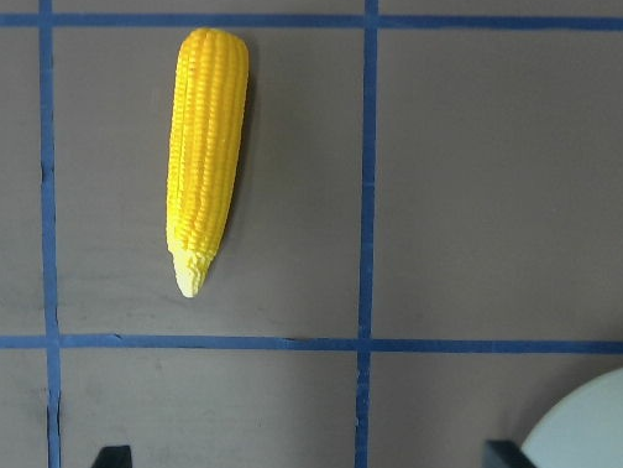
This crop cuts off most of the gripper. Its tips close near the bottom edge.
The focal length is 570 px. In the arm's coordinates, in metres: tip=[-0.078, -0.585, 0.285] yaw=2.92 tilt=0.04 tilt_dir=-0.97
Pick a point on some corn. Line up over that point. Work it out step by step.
Corn: at (211, 72)
Where the gripper would land: (284, 296)
Gap right in the picture ~ -0.048 m
Gap up in the picture ~ 0.159 m
Picture right, in the arm's axes = (cos(yaw), sin(yaw)) = (cos(2.92), sin(2.92)) = (-0.976, 0.220)
Picture up, in the arm's axes = (-sin(yaw), cos(yaw)) = (-0.220, -0.976)
Move = gap right * picture right + gap up * picture up = -0.048 * (-0.976, 0.220) + 0.159 * (-0.220, -0.976) = (0.012, -0.166) m
Goal = tip + move = (-0.078, -0.585) + (0.012, -0.166) = (-0.066, -0.751) m
Distance to move = sqrt(0.012**2 + (-0.166)**2) = 0.166 m
Lined up already (within 0.02 m)? 0.166 >= 0.02, so no
